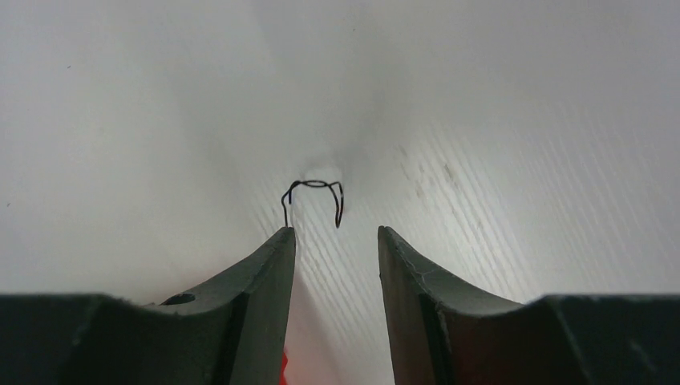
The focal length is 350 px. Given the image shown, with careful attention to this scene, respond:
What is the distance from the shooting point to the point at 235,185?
213 millimetres

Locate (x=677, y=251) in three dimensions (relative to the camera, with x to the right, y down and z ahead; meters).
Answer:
(0.185, 0.032, 0.188)

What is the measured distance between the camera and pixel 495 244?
0.658 feet

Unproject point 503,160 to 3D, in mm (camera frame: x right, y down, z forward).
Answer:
(90, -18, 188)

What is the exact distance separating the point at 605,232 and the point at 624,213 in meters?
0.013

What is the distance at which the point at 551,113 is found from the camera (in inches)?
7.06

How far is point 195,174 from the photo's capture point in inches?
8.48

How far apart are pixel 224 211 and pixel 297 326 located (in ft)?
0.299

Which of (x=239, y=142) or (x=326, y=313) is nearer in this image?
(x=239, y=142)

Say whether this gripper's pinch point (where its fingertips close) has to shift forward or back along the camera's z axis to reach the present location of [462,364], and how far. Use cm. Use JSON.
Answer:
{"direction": "back", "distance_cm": 9.5}

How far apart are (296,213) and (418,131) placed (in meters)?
0.086

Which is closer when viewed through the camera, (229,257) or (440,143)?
(440,143)

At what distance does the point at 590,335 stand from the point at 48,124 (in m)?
0.289

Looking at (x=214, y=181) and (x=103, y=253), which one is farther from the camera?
(x=103, y=253)

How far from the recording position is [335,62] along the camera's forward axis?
0.188 metres

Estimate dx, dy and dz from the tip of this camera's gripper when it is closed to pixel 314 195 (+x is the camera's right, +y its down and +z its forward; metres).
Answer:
(-0.013, -0.016, 0.058)

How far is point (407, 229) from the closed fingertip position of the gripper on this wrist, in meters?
0.071

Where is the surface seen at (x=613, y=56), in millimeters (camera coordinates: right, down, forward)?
(135, -68, 169)

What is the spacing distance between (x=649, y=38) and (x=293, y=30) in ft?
0.574

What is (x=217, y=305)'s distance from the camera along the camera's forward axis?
0.217ft

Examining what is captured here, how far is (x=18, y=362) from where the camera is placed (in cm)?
3.1

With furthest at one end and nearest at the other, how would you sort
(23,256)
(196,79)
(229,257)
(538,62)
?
(23,256)
(229,257)
(196,79)
(538,62)

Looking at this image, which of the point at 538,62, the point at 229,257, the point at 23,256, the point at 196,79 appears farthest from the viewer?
the point at 23,256

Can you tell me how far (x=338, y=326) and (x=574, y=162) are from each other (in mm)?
170

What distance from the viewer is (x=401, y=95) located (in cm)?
18.7

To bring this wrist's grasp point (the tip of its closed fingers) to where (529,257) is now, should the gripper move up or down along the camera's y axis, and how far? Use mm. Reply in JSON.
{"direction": "down", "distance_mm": 20}

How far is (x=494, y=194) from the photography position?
7.62 inches
